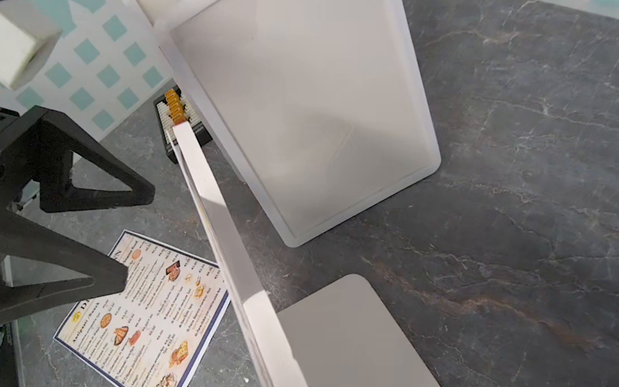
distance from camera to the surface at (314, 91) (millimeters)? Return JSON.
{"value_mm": 311}
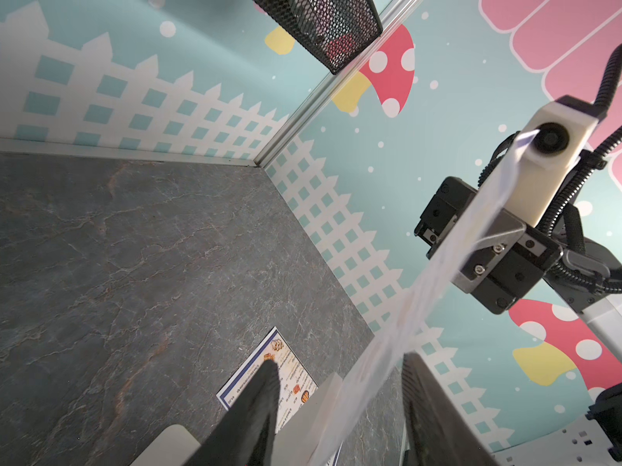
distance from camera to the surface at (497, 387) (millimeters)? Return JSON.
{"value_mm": 634}
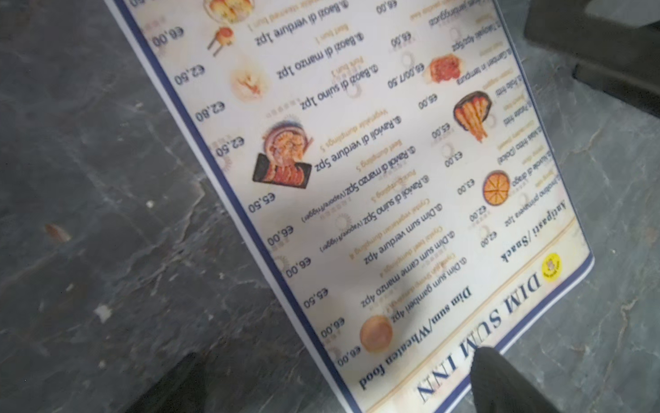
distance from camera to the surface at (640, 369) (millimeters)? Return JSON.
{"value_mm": 171}
